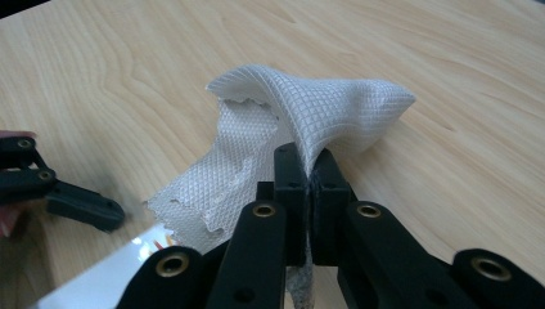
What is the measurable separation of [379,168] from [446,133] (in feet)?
0.19

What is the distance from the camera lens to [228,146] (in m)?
0.18

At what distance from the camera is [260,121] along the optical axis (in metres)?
0.18

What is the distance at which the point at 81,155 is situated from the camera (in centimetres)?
21.0

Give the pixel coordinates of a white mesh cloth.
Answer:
[302,121]

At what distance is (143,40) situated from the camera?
28.1 centimetres

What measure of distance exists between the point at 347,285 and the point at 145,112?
0.21 m

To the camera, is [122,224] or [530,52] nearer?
[122,224]

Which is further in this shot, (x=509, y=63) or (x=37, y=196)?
(x=509, y=63)

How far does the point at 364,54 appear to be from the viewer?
0.25m

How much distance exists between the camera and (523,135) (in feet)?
0.63

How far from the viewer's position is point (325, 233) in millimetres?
79

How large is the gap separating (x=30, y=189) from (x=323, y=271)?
165 mm

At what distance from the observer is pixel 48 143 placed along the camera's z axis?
218 mm

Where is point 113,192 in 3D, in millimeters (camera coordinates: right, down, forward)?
(-109, 27, 191)

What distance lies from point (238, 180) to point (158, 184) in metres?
0.06

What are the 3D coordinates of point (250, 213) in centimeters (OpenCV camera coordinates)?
(-0.6, 1.5, 7.3)

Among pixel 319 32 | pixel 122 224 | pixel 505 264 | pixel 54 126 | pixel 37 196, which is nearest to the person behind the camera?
pixel 505 264
